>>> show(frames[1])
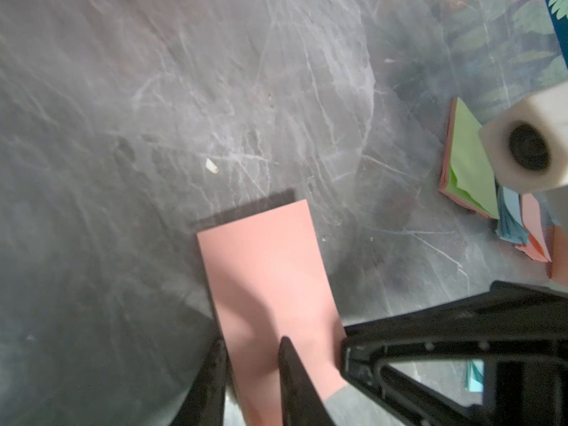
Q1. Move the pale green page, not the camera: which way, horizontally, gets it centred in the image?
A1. left

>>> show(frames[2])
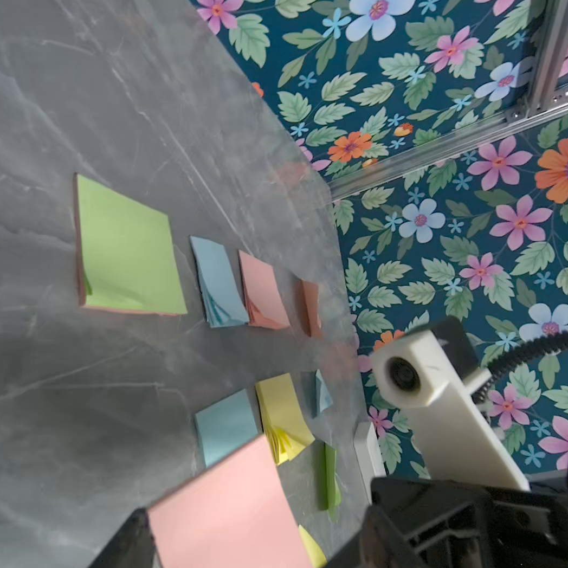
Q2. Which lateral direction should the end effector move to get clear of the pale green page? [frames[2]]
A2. right

